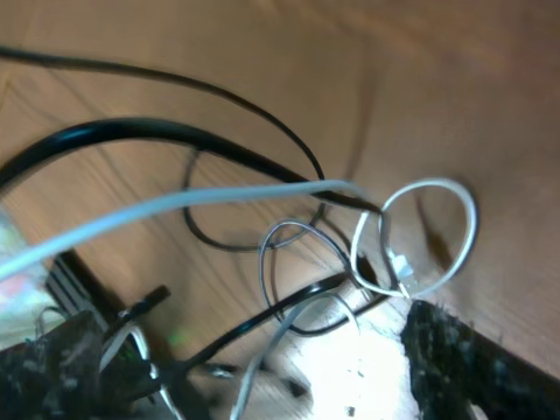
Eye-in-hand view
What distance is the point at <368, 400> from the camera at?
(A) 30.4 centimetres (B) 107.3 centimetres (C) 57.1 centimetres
(A)
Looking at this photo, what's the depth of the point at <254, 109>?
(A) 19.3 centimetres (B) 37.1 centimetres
(B)
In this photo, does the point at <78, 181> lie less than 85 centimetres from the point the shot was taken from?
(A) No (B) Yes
(B)
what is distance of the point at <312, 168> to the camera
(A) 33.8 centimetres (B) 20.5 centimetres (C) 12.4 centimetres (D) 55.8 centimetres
(A)
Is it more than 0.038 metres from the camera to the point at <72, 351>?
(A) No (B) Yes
(B)
